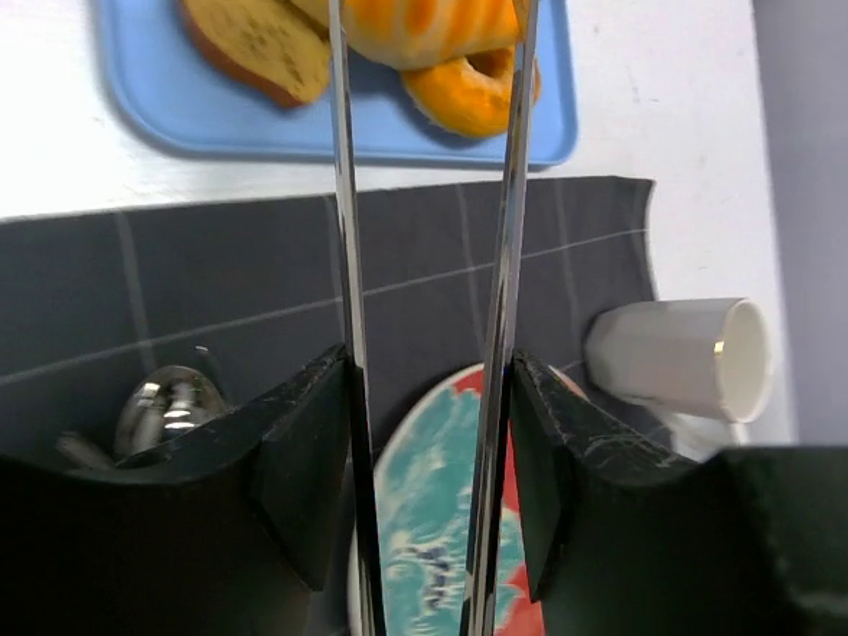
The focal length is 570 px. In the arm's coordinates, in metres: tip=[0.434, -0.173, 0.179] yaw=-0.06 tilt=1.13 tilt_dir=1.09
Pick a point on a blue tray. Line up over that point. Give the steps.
Blue tray: pixel (183, 103)
Going straight down, the gripper lands at: (226, 353)
Gap right in the image ≈ -0.026 m
Gap up in the image ≈ 0.113 m
Image right, in the arm's axes = (cos(yaw), sin(yaw)) = (cos(-0.06), sin(-0.06)) = (0.998, -0.060)
Image up, in the arm's axes = (-sin(yaw), cos(yaw)) = (0.060, 0.998)
Move = gap right × image right + gap up × image up = -0.026 × (0.998, -0.060) + 0.113 × (0.060, 0.998) = (-0.019, 0.114) m
New position = tip + move = (0.434, -0.173) + (-0.019, 0.114) = (0.415, -0.059) m
Distance to move = √((-0.019)² + 0.114²) = 0.116 m
Lined up before moving (within 0.02 m)? 0.116 ≥ 0.02, so no
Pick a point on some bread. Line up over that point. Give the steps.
Bread: pixel (245, 29)
Going straight down, the gripper lands at: (226, 353)
Gap right in the image ≈ -0.008 m, after correcting for the viewing angle (in raw pixels, the point is right of the landing spot)
Gap up in the image ≈ 0.144 m
Image right, in the arm's axes = (cos(yaw), sin(yaw)) = (cos(-0.06), sin(-0.06)) = (0.998, -0.060)
Image up, in the arm's axes = (-sin(yaw), cos(yaw)) = (0.060, 0.998)
Move = gap right × image right + gap up × image up = -0.008 × (0.998, -0.060) + 0.144 × (0.060, 0.998) = (0.001, 0.144) m
New position = tip + move = (0.434, -0.173) + (0.001, 0.144) = (0.435, -0.029) m
Distance to move = √(0.001² + 0.144²) = 0.144 m
Lined up before moving (within 0.02 m)? 0.144 ≥ 0.02, so no
